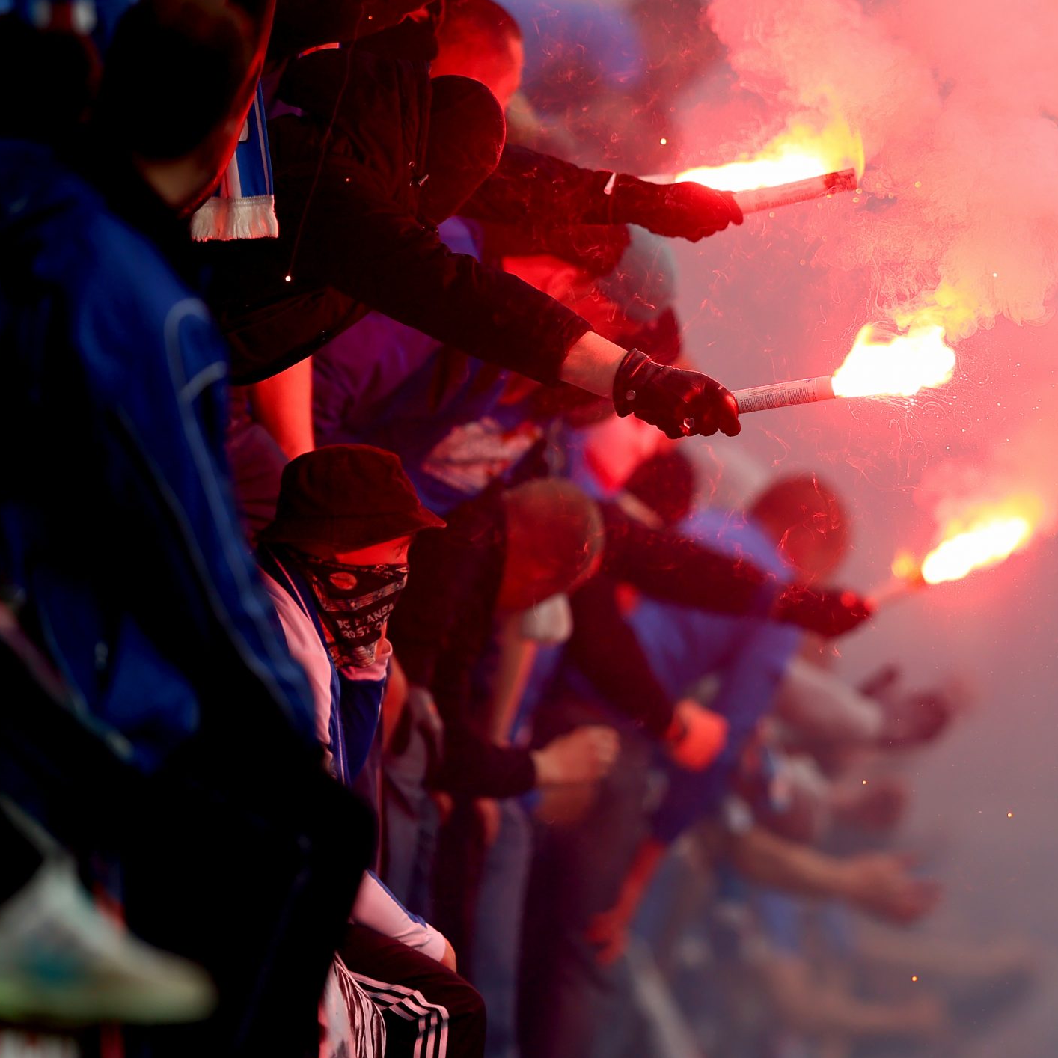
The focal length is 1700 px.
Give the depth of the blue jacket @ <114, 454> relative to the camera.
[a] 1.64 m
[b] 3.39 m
[a]
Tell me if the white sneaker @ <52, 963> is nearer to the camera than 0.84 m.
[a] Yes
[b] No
[b]
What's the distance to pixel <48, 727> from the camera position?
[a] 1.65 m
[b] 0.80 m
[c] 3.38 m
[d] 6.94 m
[a]
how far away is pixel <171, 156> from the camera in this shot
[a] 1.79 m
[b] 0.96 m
[a]
